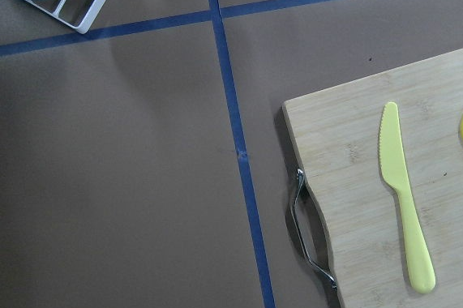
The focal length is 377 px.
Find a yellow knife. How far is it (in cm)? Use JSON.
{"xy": [406, 196], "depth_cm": 34.4}
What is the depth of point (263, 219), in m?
0.353
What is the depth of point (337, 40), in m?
0.360
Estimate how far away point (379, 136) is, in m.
0.346
